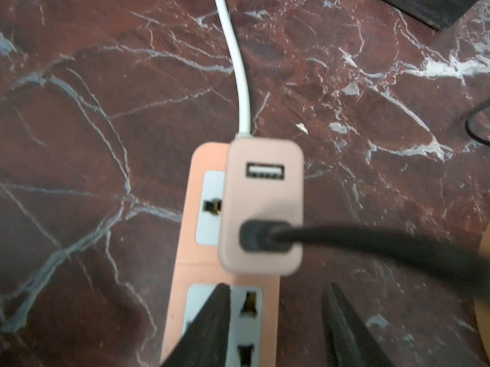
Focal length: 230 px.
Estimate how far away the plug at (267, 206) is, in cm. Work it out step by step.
Actual span ≈ 2.5 cm
Endpoints: (221, 205), (303, 207)
Span in the image = √((303 - 221)² + (207 - 205)²) = 82 px
Depth = focal length · actual span / span in the image = 230 · 2.5 / 82 = 7.0 cm
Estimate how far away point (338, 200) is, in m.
0.152
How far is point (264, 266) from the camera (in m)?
0.068
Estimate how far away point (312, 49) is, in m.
0.179
